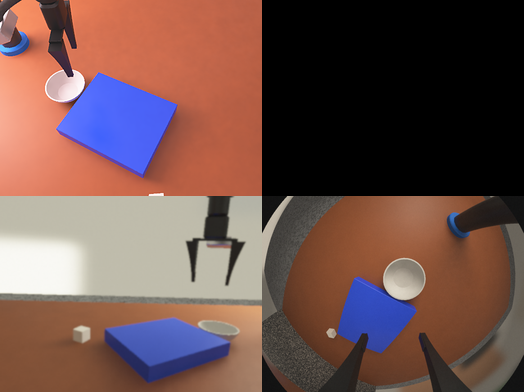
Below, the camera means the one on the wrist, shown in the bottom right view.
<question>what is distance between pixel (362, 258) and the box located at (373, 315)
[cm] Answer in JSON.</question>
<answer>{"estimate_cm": 15.6}</answer>
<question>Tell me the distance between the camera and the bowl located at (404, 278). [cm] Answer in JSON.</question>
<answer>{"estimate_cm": 23.0}</answer>
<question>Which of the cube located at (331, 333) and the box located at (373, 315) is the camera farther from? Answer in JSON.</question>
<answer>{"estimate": "cube"}</answer>
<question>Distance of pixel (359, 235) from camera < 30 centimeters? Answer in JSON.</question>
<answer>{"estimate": true}</answer>
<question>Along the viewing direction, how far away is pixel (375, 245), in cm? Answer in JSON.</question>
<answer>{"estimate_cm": 20.5}</answer>
